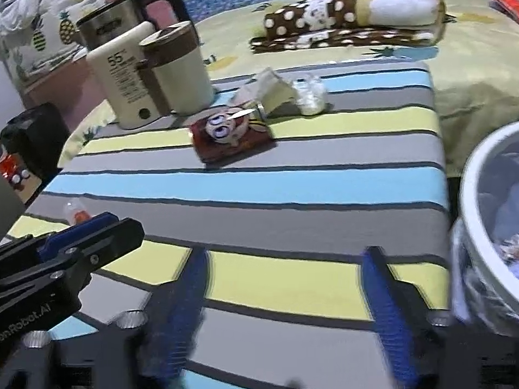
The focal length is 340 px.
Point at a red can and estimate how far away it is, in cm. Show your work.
Pixel: (231, 131)
Edge pixels: (192, 144), (265, 119)
Apparent size = sqrt((265 - 192)^2 + (144 - 119)^2) = 77 px
Real size ≈ 8.3 cm
Distance = focal length * real size / apparent size = 340 * 8.3 / 77 = 36.6 cm
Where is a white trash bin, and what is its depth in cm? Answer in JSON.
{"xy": [502, 177], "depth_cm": 28.7}
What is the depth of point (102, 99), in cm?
113.8
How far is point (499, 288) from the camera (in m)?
0.173
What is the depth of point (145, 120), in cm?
53.5
